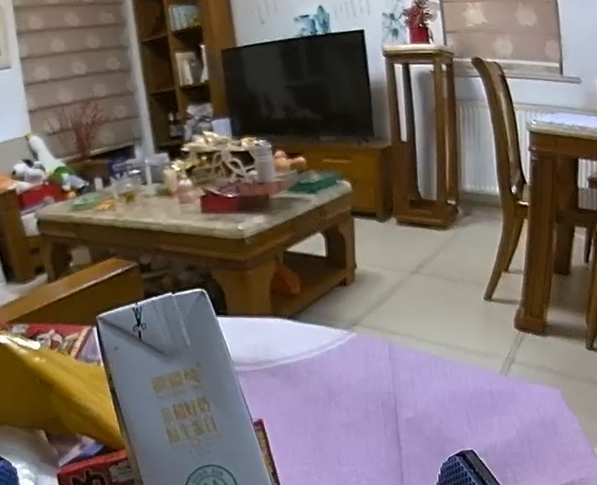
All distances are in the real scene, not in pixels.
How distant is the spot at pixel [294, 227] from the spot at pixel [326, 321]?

roughly 0.39 meters

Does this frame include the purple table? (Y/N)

Y

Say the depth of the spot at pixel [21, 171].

roughly 3.09 meters

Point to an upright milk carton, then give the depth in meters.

[211, 482], 0.13 meters

